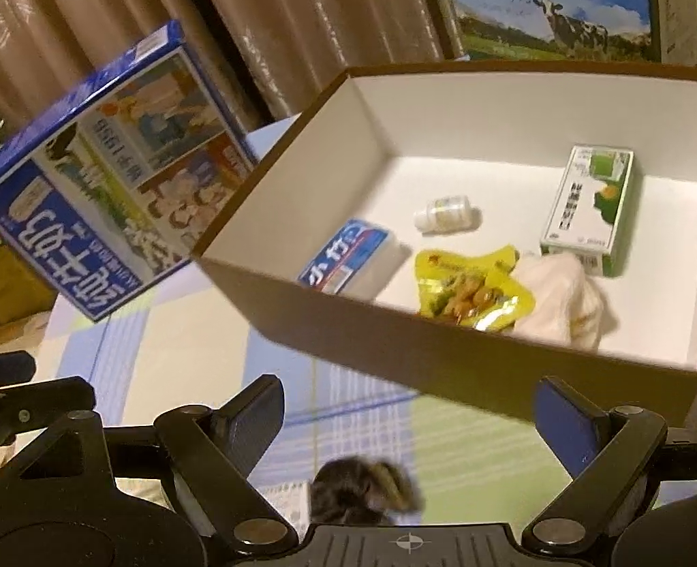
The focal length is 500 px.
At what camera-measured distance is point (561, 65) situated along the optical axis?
0.348 metres

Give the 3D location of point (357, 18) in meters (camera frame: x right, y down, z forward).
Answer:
(0.010, -0.815, 1.429)

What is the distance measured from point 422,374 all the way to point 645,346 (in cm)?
15.7

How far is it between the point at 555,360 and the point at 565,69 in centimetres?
25.3

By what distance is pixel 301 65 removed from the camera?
155.3 centimetres

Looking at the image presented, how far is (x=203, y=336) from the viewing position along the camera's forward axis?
0.494 metres

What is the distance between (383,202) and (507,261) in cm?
16.5

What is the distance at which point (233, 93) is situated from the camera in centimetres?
157.0

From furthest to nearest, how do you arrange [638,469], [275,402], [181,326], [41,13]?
[41,13], [181,326], [275,402], [638,469]

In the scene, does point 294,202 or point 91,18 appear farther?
point 91,18

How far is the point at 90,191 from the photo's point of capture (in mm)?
473

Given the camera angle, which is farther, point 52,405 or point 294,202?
point 294,202

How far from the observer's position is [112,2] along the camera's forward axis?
134.1 cm

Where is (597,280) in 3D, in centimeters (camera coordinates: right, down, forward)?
(18.8, -0.1, 35.3)

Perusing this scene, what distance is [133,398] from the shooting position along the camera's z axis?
0.481 metres

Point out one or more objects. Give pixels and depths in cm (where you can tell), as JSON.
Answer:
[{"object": "brown box", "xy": [479, 371], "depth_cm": 27.6}, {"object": "dark fuzzy hair tie", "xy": [366, 490]}]

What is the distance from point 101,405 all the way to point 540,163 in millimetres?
510

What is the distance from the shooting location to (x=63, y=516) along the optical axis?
0.189 feet
